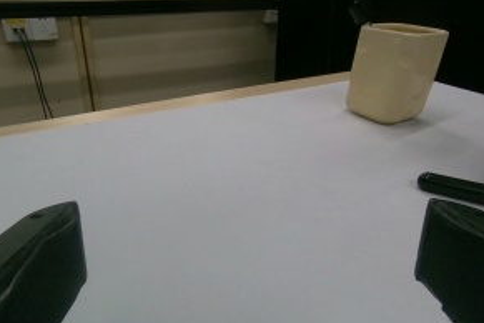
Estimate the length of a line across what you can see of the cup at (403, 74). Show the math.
True size ≈ 10.0 cm
Edge pixels: (352, 61), (433, 82)
Size in pixels = sqrt((433 - 352)^2 + (82 - 61)^2) = 84 px
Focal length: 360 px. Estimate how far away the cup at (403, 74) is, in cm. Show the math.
Distance from the camera = focal length * true size / size in pixels = 360 * 10.0 / 84 = 42.9 cm
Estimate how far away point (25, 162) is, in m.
0.348
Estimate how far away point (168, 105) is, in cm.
56.0
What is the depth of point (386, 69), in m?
0.425
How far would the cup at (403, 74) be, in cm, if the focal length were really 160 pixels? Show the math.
Distance from the camera = focal length * true size / size in pixels = 160 * 10.0 / 84 = 19.0 cm
